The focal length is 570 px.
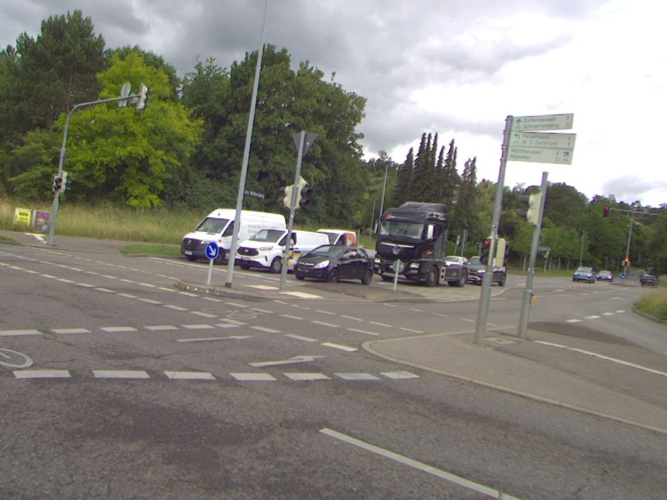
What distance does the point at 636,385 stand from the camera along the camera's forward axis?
8.74 metres

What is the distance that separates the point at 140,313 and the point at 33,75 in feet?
131

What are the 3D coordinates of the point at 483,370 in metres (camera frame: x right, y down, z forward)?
(1.99, 1.57, 8.09)

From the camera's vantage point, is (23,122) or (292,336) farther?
(23,122)

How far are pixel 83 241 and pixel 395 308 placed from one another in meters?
17.3

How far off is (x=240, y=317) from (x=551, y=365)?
5.12m

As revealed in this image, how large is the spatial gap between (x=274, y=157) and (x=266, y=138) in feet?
5.97

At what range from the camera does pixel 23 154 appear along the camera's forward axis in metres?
37.4

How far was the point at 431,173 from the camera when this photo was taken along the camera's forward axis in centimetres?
8175

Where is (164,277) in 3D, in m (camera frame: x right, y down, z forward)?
(-4.82, 0.77, 15.71)

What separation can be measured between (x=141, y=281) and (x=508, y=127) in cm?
911

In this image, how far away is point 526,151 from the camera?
1025cm

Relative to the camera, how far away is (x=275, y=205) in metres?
50.1

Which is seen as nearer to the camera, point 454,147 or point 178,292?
point 178,292

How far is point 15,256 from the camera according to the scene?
1602 centimetres

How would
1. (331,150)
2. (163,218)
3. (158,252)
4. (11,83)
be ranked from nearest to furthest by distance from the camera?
(158,252), (163,218), (11,83), (331,150)

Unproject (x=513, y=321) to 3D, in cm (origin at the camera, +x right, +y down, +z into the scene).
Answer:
(478, 184, 1625)

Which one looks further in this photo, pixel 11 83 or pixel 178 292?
pixel 11 83

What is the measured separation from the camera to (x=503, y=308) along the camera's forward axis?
65.4 feet

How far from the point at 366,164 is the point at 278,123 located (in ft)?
59.2

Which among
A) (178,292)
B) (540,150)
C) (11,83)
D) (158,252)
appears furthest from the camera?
(11,83)

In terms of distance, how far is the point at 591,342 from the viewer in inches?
522

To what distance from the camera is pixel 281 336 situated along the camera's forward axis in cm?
867
